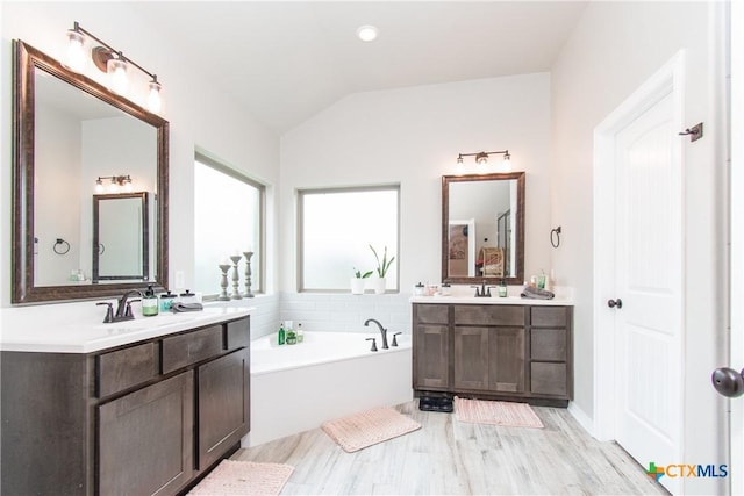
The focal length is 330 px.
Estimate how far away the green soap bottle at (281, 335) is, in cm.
337.1
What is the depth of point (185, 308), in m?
2.020
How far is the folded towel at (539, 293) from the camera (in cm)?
289.6
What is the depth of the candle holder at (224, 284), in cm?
296.9
